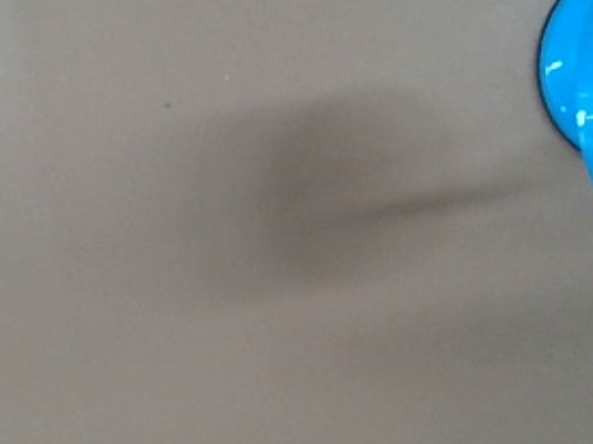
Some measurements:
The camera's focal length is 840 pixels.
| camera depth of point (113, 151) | 53.3 centimetres. |
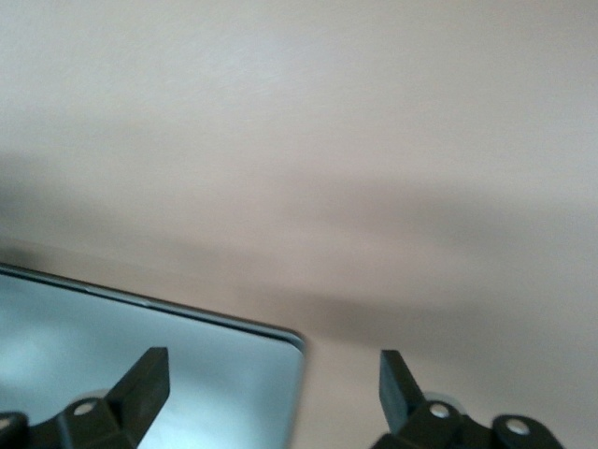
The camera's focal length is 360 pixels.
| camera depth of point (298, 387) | 28.7 centimetres. |
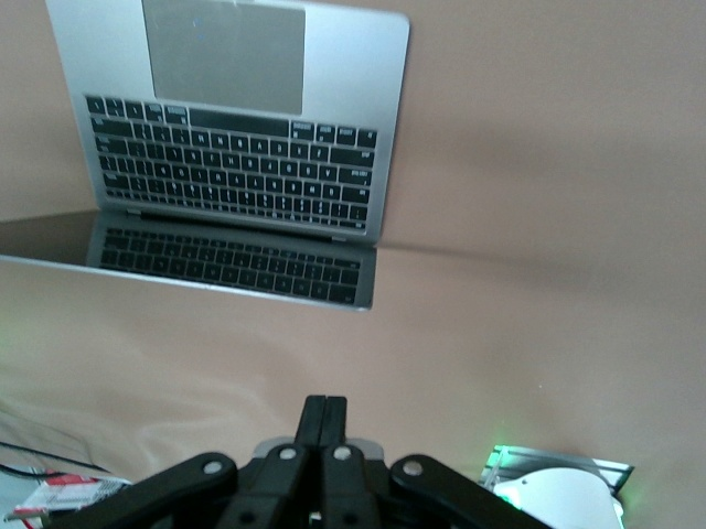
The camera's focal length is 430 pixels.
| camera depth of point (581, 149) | 38.2 centimetres. |
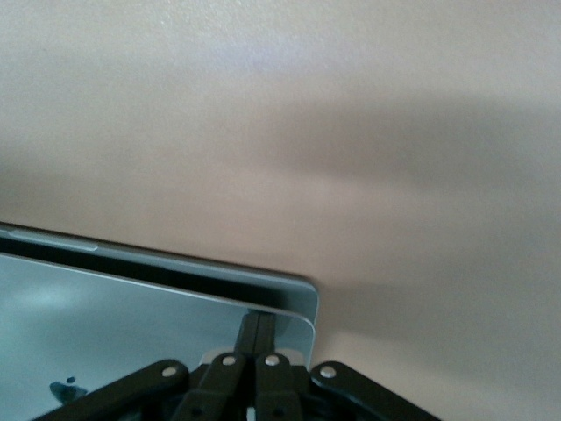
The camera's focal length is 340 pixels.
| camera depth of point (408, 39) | 13.4 centimetres. |
